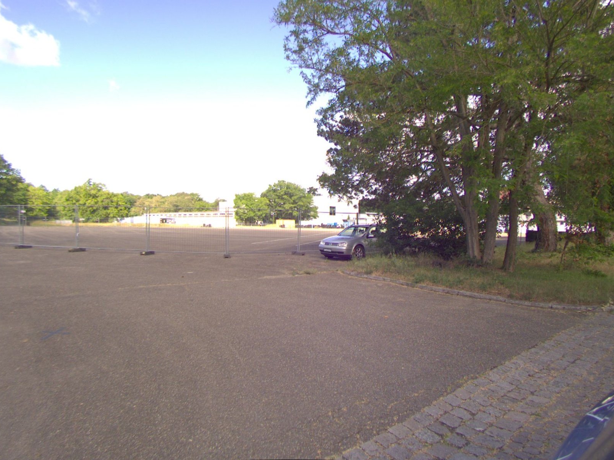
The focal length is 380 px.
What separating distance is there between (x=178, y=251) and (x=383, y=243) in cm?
959

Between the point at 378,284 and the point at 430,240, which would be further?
the point at 430,240

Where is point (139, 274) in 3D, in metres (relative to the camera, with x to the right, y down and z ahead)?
(-4.49, 1.16, 10.08)

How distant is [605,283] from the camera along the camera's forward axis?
916 centimetres

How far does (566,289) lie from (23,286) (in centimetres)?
1169

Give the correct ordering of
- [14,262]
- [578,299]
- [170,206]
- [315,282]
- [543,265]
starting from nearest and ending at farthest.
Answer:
[578,299] → [315,282] → [14,262] → [543,265] → [170,206]

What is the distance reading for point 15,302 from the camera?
259 inches

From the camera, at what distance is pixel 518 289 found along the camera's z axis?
8.41m

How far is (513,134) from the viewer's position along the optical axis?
429 inches

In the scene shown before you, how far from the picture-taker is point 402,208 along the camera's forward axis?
12.0m

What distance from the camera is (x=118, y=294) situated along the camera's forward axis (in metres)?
7.47

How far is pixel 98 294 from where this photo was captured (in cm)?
729

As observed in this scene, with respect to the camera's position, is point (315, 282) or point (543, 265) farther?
point (543, 265)

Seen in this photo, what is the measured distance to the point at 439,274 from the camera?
10.0m

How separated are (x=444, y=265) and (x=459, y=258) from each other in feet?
2.08

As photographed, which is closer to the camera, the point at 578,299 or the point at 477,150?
the point at 578,299

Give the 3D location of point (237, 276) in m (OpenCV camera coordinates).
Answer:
(-1.93, 1.24, 10.53)

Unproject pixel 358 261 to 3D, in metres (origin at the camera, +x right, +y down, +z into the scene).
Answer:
(1.72, 1.01, 12.80)

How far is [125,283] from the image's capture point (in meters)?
8.78

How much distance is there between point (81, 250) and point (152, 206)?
4.05 metres

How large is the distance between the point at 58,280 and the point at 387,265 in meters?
8.58

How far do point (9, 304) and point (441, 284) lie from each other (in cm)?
888

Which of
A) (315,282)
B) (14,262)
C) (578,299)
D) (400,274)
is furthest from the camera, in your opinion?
(14,262)
